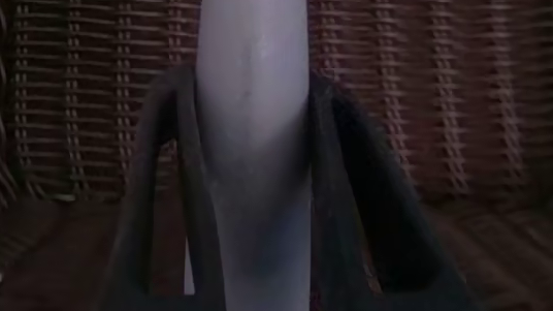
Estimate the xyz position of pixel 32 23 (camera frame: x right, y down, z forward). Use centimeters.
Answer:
(-10.0, -5.4, 26.1)

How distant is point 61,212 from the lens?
248 millimetres

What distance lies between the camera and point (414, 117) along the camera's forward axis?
0.267 meters

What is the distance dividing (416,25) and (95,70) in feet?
0.426

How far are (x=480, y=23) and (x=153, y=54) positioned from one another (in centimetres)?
13.1

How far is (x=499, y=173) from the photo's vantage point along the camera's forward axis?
26.7 cm

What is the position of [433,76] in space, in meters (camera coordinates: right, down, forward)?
(0.061, -0.031, 0.269)

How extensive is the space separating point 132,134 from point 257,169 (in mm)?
154

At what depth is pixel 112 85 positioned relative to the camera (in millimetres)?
261

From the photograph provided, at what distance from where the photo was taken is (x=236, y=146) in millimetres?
116

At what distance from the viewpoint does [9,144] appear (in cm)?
25.5

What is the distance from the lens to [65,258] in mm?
213

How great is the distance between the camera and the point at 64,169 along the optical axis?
10.17 inches

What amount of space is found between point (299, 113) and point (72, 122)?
165mm

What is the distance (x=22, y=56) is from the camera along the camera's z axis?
0.258 metres

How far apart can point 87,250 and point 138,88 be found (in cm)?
7.4

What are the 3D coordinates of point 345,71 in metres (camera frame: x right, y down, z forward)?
(0.026, -0.033, 0.266)
